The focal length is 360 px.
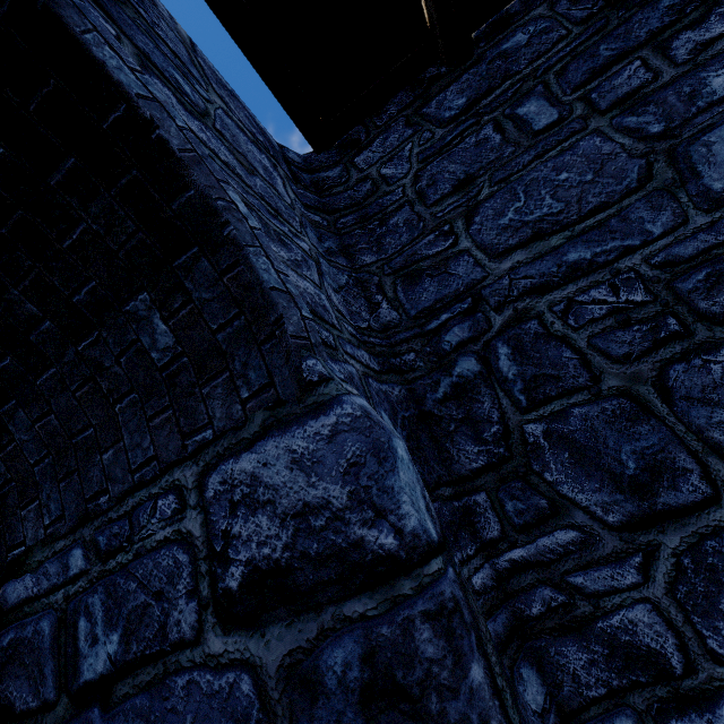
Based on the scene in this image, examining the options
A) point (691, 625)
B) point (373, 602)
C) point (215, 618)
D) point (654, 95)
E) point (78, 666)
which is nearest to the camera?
point (373, 602)

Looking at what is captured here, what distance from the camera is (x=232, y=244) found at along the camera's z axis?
146 cm

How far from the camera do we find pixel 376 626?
1.04 meters

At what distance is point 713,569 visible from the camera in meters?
1.91

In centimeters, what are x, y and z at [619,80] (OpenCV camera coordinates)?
(196, -214, 276)

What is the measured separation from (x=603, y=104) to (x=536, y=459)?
8.95 feet

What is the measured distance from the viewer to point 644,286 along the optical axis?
92.9 inches

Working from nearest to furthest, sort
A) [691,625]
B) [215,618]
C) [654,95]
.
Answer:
1. [215,618]
2. [691,625]
3. [654,95]

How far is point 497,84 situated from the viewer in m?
3.22

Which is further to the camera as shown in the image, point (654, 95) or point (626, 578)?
point (654, 95)

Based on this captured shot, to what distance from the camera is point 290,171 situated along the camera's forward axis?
3.55m

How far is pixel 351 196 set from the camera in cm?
363

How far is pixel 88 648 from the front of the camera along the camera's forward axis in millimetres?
1506

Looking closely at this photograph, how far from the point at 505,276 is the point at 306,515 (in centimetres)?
233

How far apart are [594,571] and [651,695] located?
586 millimetres

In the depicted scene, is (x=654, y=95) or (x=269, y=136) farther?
(x=269, y=136)

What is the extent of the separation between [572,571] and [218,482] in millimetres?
2118

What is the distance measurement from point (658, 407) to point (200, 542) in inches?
101

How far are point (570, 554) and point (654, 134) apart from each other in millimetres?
2913

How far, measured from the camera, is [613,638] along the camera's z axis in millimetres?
2016

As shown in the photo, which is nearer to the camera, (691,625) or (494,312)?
(691,625)

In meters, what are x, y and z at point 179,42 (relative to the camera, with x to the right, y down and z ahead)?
(-1.25, -2.19, 2.49)

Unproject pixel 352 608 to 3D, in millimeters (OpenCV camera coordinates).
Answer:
(-29, 737, 1085)
